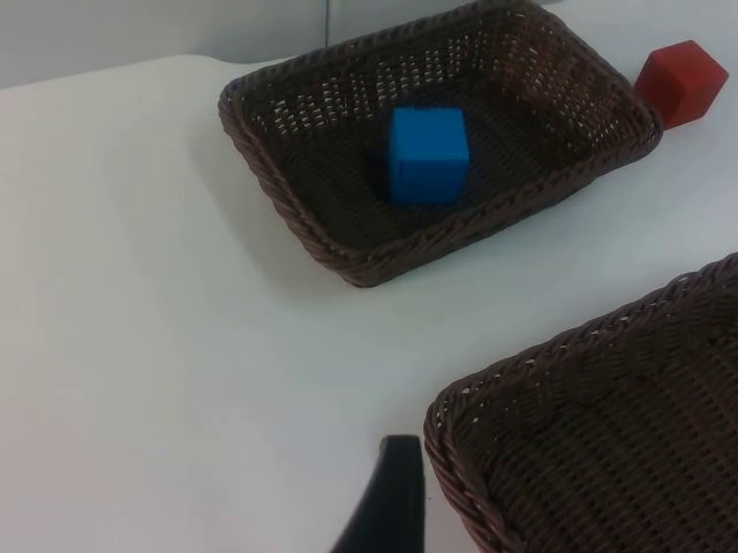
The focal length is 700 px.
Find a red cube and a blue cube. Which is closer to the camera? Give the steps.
Red cube: pixel (680, 80), depth ~ 59.1 cm
Blue cube: pixel (429, 146), depth ~ 49.3 cm
Depths: 49.3 < 59.1
Closer: blue cube
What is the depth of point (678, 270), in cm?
54.0
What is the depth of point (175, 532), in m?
0.403
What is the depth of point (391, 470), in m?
0.103
